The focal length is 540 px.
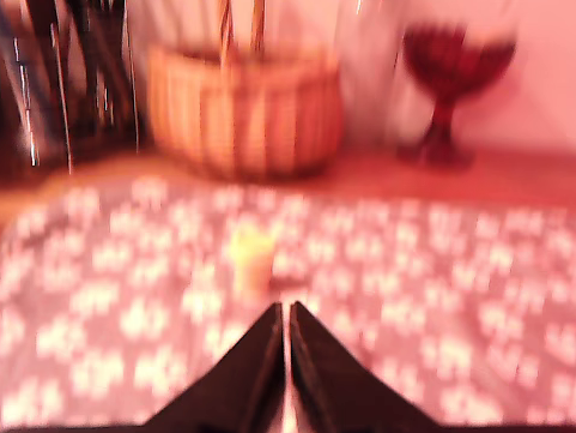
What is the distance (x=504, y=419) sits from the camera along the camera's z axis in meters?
0.320

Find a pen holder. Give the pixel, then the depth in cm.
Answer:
(56,52), 55.9 cm

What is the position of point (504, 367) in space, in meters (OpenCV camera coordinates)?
(0.138, 0.096, 0.357)

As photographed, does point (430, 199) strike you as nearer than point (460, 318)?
No

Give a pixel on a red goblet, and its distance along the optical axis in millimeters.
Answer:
(458, 68), 609 millimeters

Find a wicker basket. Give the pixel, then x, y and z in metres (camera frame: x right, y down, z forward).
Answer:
(243, 109), at (-0.044, -0.105, 0.527)

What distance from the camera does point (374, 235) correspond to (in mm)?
494

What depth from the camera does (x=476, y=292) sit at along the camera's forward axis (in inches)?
16.84

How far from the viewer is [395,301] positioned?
41.0 centimetres

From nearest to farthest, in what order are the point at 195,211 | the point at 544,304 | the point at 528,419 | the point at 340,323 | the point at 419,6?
the point at 528,419 < the point at 340,323 < the point at 544,304 < the point at 195,211 < the point at 419,6

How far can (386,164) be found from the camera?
654 mm

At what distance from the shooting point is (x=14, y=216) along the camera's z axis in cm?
48.8

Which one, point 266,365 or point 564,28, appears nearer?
point 266,365

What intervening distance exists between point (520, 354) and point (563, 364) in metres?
0.026

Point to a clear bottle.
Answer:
[369, 38]

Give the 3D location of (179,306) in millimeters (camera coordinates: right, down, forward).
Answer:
(-78, 64, 386)

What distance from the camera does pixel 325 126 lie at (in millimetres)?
576

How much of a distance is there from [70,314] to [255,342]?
12.02 inches

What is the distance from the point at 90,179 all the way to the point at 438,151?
0.406 m

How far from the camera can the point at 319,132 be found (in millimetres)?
574

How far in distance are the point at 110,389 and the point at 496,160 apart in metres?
0.546

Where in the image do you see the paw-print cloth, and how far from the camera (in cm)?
(476, 301), 41.7 cm
